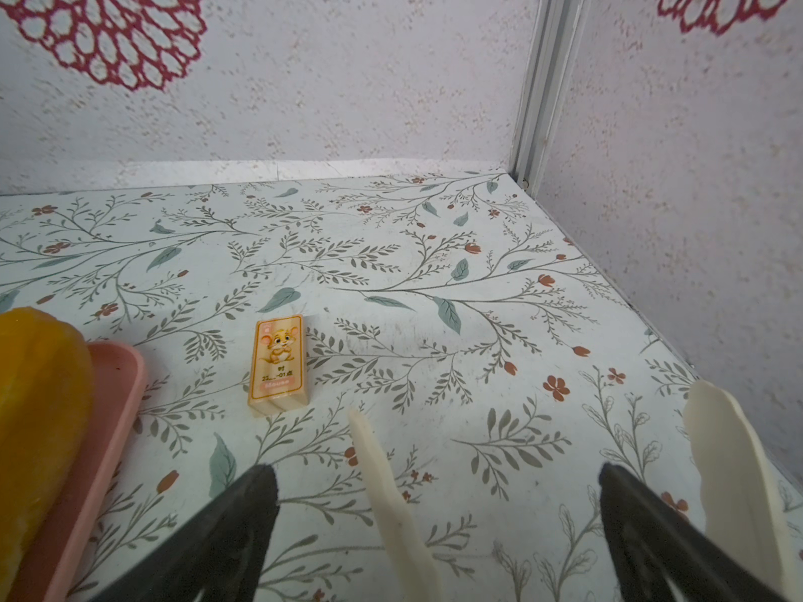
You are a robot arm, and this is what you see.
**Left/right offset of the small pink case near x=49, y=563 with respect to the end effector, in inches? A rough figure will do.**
6 in left

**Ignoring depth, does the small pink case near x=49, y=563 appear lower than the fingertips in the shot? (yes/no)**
Yes

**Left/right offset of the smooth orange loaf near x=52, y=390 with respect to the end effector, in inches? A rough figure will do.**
7 in left

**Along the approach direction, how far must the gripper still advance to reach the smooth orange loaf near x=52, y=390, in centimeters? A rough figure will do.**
5 cm

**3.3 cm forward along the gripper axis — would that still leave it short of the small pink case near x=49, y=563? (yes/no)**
No

